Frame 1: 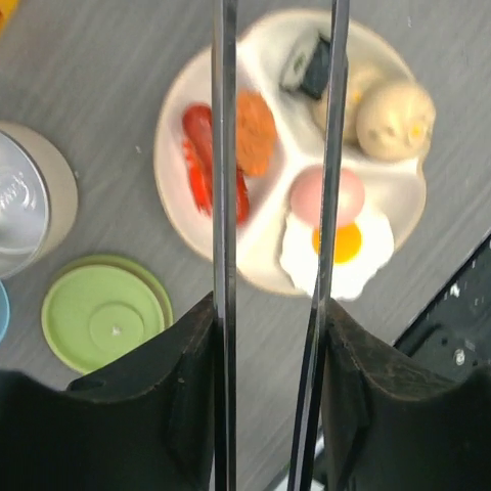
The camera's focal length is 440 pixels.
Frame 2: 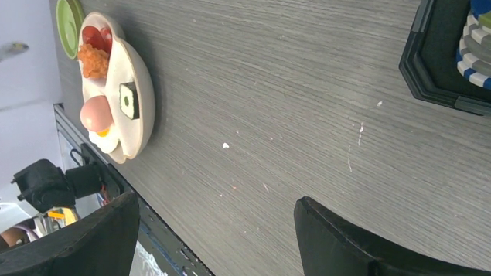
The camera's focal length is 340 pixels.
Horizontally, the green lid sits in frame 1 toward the left.
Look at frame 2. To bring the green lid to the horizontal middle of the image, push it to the right.
